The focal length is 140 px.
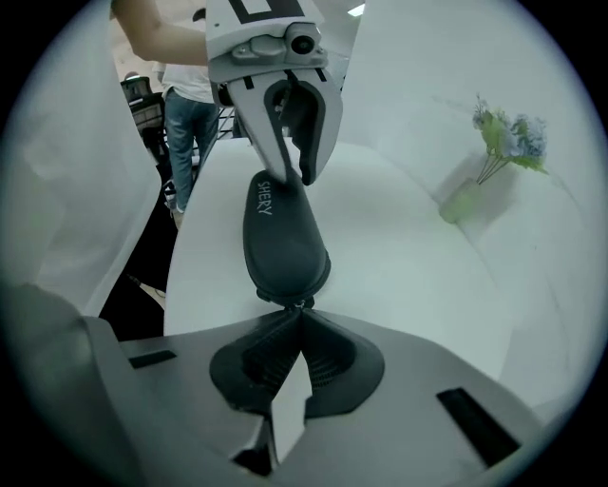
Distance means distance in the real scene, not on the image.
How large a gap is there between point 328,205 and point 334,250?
0.09 meters

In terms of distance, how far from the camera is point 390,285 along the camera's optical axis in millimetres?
160

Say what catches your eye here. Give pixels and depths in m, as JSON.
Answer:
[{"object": "case", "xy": [280, 236], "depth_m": 0.118}]

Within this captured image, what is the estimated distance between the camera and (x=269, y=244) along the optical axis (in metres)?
0.12

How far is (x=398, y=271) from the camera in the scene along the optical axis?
0.17 metres

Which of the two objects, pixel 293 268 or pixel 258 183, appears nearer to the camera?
pixel 293 268

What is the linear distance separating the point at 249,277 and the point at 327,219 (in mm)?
137

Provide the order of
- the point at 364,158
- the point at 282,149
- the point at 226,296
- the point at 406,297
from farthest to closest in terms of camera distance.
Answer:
1. the point at 364,158
2. the point at 406,297
3. the point at 226,296
4. the point at 282,149

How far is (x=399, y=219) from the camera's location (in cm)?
24.5

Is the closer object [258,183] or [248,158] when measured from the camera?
[258,183]

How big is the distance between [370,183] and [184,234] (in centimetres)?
37.6

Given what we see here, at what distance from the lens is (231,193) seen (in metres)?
0.22

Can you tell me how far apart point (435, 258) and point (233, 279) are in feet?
1.03

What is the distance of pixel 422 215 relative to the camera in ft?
0.89

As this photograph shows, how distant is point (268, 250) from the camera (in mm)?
115

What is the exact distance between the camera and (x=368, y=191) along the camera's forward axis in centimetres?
28.6

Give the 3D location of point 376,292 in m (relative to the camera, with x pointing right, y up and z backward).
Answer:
(0.087, -0.062, -0.153)

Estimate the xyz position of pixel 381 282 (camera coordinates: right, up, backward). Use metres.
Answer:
(0.098, -0.052, -0.162)
